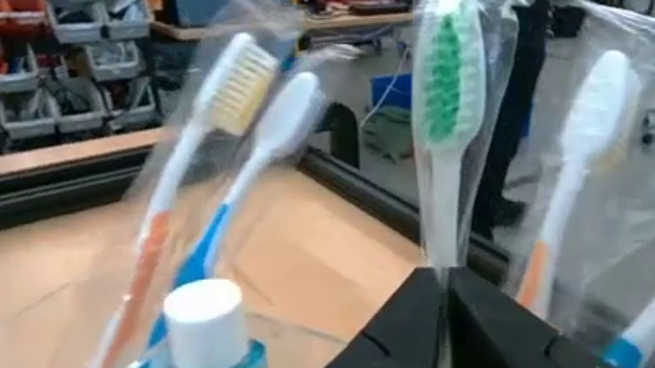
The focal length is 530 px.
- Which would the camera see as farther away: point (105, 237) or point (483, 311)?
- Point (105, 237).
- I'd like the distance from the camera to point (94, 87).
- 2068 millimeters.
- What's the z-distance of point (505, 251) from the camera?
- 328 millimeters.
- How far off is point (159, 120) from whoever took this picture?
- 2238 millimeters.
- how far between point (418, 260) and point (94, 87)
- 1981 millimeters.
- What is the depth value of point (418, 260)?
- 359 millimeters.
